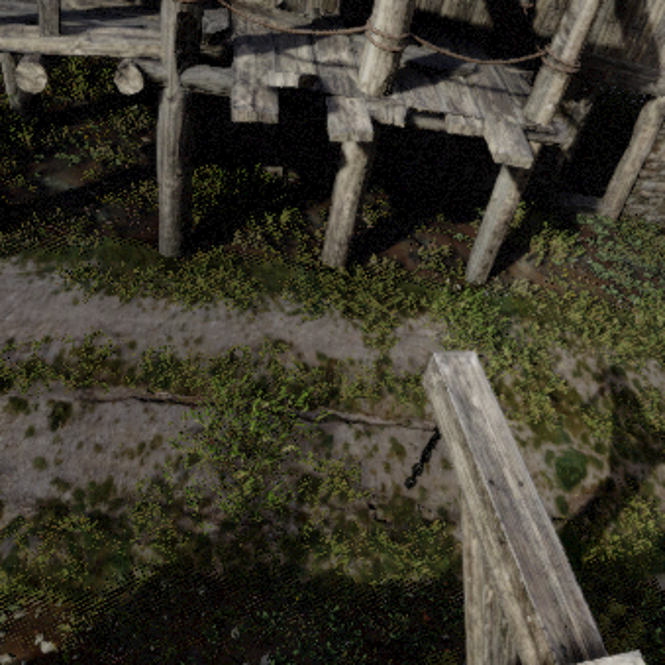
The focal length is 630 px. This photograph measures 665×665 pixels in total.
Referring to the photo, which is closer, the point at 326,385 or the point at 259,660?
the point at 259,660

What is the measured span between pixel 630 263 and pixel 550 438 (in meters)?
5.06

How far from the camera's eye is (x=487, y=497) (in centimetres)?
209

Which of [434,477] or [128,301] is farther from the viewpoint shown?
[128,301]

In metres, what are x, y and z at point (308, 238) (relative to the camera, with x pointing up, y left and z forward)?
(1.45, 0.31, 10.22)

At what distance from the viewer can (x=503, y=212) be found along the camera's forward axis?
9.30m

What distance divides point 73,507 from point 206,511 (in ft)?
4.17

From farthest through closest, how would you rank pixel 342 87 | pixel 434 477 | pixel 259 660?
pixel 342 87 > pixel 434 477 > pixel 259 660

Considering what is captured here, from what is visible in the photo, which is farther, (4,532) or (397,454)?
(397,454)

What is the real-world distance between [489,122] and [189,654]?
7.04 m

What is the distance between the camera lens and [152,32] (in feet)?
25.8

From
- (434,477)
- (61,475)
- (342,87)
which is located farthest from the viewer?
(342,87)

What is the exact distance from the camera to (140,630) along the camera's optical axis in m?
5.96

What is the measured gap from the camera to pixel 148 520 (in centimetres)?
655

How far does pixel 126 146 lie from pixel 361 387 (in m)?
6.00

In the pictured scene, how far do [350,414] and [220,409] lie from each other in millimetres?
1579

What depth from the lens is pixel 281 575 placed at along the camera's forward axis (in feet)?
21.4

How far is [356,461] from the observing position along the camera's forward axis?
7.36m

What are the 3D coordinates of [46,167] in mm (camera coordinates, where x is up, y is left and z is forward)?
(2431, 4243, 10364)

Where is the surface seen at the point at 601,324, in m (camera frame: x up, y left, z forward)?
(0.11, -4.41, 9.82)

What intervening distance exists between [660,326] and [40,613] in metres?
9.45

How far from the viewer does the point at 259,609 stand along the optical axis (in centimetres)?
625

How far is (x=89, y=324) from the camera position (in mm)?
8138
